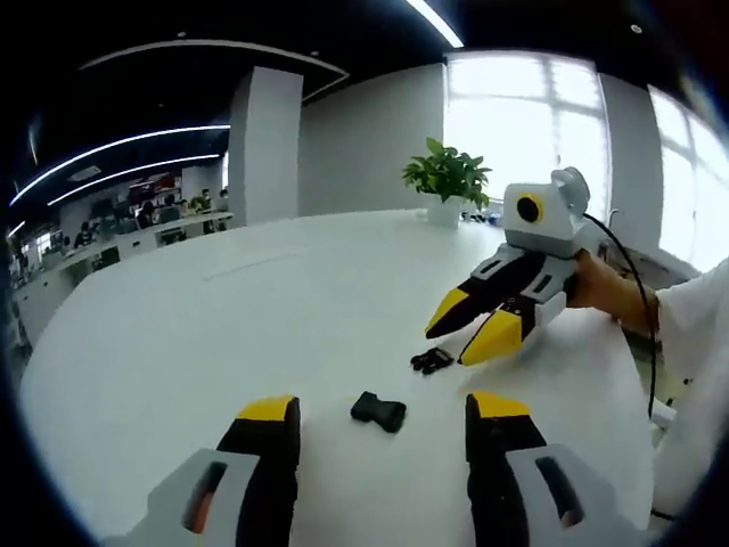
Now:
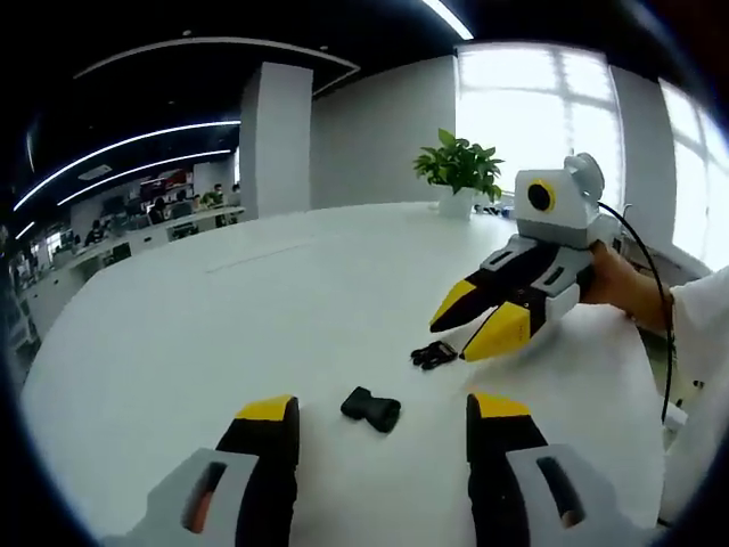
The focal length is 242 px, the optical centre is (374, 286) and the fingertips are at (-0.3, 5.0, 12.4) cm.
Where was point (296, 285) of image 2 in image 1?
[292, 294]
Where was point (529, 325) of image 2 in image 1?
[520, 330]
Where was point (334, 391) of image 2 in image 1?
[336, 395]
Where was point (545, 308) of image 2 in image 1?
[534, 314]
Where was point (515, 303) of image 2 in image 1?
[507, 311]
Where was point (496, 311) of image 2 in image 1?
[489, 319]
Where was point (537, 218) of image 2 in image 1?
[526, 229]
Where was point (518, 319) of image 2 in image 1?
[511, 325]
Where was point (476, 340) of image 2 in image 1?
[472, 346]
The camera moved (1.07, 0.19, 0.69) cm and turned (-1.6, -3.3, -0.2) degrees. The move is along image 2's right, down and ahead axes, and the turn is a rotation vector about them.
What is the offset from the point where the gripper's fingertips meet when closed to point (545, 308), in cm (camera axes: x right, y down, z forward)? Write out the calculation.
In image 1: (534, 314)
Lens distortion: too large to triangulate
Estimated depth: about 12.9 cm
Right of the camera: about 11.2 cm
Down from the camera: about 1.4 cm
Offset = (right, down, depth) - fingertips = (11.2, 1.4, 12.9) - (-0.3, 5.0, 12.4) = (11.5, -3.6, 0.5) cm
Between the fingers? no
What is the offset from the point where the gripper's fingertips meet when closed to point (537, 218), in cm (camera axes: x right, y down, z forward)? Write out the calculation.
In image 1: (526, 229)
Lens distortion: too large to triangulate
Estimated depth: about 16.6 cm
Right of the camera: about 13.9 cm
Down from the camera: about -5.8 cm
Offset = (right, down, depth) - fingertips = (13.9, -5.8, 16.6) - (-0.3, 5.0, 12.4) = (14.2, -10.8, 4.2) cm
Between the fingers? no
